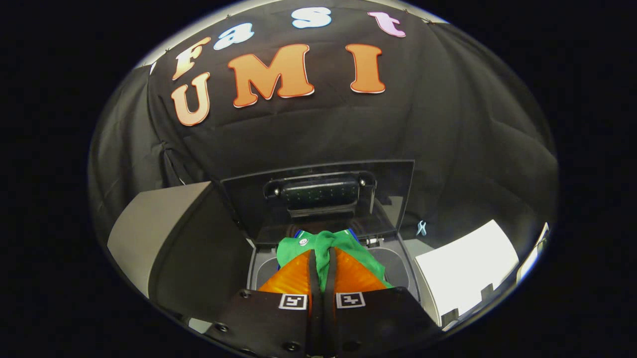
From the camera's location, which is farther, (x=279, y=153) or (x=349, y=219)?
(x=279, y=153)

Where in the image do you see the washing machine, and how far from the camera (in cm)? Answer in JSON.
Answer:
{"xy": [405, 265], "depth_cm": 30.4}

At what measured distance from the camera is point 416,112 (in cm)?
63.3

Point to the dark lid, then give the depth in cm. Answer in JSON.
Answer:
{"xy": [319, 198], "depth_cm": 30.6}

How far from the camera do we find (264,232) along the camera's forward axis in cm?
35.7

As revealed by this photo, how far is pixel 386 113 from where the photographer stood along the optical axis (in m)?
0.658

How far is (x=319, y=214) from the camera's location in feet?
1.086

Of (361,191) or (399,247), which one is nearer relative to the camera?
(361,191)

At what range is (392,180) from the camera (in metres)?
0.295

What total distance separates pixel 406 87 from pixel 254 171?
966 millimetres

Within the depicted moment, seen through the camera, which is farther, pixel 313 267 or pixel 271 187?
pixel 271 187

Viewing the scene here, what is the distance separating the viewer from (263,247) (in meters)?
0.373

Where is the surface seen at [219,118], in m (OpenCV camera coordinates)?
(-0.539, -0.408, 0.661)

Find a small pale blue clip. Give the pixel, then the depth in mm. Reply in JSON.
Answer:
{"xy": [421, 228], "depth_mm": 1016}

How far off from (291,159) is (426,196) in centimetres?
86.9

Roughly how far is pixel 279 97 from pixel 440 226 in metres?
1.346

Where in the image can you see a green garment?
[322, 243]

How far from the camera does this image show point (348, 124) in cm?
70.3

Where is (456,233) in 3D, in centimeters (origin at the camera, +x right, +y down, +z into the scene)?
(93.6, 38.2, 80.3)

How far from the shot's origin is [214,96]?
572mm

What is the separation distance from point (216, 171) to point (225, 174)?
69 millimetres
